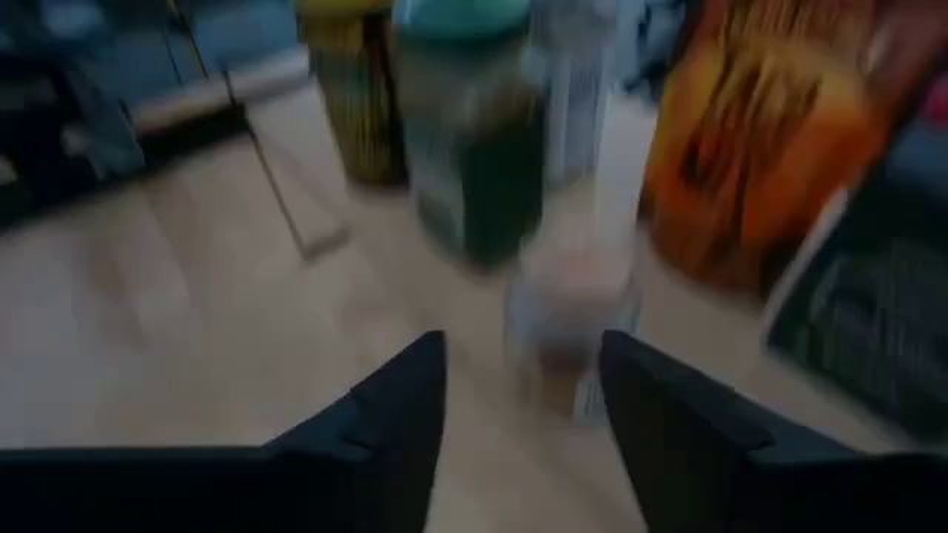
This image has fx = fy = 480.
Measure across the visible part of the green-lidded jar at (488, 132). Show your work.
True span: about 5.1 cm
Edges: (406, 138), (543, 128)
Span in the image = sqrt((543 - 406)^2 + (138 - 128)^2) = 137 px
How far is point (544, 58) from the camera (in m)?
0.197
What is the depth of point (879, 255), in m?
0.131
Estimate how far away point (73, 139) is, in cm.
51.3
